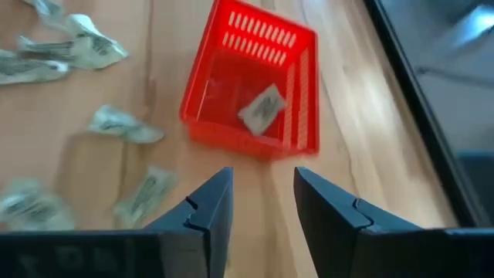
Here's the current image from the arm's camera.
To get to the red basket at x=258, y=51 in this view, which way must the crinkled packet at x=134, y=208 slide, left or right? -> right
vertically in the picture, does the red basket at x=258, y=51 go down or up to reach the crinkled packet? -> down
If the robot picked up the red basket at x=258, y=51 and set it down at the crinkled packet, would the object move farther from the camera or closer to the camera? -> closer
